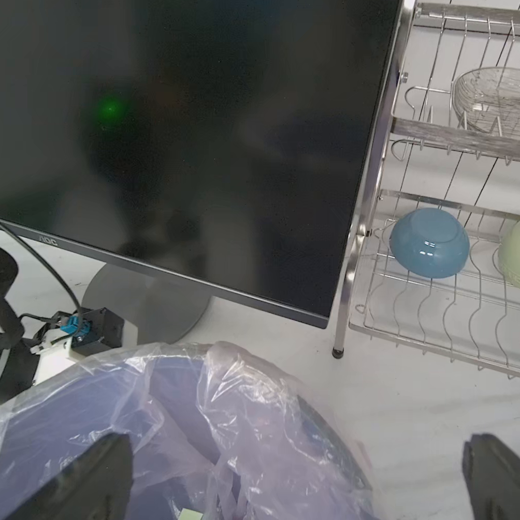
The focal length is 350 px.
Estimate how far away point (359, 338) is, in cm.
51.2
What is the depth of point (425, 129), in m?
0.24
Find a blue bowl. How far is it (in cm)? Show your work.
Position in the image: (429, 241)
Edges: (403, 216), (458, 271)
Size in pixels = √((458 − 403)² + (271 − 216)²) = 78 px
Actual size ≈ 10.9 cm
Distance from the camera = focal length × actual size / size in pixels = 350 × 10.9 / 78 = 48.9 cm
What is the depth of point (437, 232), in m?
0.51
